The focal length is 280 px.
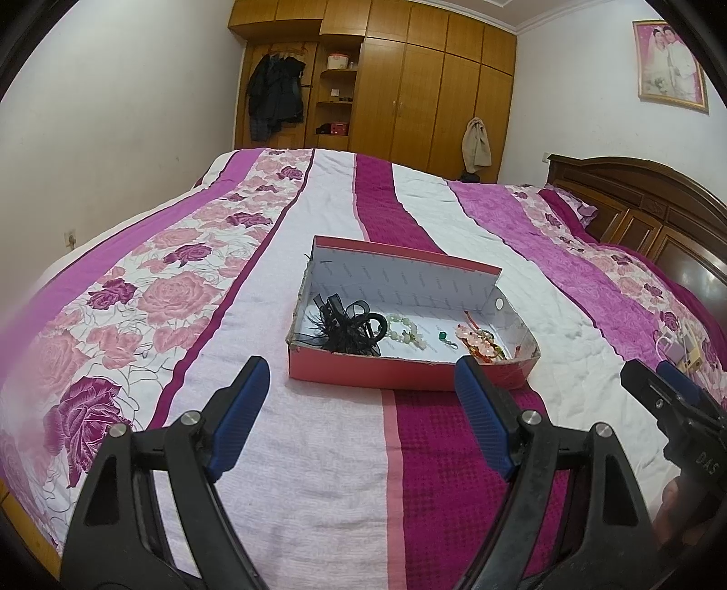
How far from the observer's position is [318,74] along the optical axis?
2369mm

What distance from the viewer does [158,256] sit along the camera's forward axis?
15.98 inches

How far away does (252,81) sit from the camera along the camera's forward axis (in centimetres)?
231.2

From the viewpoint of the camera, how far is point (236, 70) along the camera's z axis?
2170mm

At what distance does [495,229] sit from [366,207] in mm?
478

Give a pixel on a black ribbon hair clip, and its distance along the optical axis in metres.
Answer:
(347, 324), 0.271 metres

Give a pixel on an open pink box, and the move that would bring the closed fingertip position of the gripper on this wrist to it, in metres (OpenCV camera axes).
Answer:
(363, 373), offset (0.005, 0.041, 0.111)

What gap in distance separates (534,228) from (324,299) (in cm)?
113.2

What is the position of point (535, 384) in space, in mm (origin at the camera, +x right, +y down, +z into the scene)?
(214, 116, 275)

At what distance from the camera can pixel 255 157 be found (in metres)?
1.117

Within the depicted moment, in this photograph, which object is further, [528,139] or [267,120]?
[267,120]

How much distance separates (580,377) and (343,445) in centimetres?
33.2

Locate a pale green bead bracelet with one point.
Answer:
(405, 331)

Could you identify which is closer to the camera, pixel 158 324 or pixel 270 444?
pixel 270 444

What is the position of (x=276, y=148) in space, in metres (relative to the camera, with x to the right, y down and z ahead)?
(-0.932, -1.589, 2.779)

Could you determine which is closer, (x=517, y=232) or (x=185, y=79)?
(x=517, y=232)

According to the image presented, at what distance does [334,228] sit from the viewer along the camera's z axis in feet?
2.049

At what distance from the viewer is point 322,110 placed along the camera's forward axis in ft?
8.452

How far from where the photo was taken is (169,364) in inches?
8.98

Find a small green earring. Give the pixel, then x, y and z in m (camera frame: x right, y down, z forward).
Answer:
(444, 337), at (0.108, 0.062, 0.337)

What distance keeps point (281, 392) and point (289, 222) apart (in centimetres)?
47.5
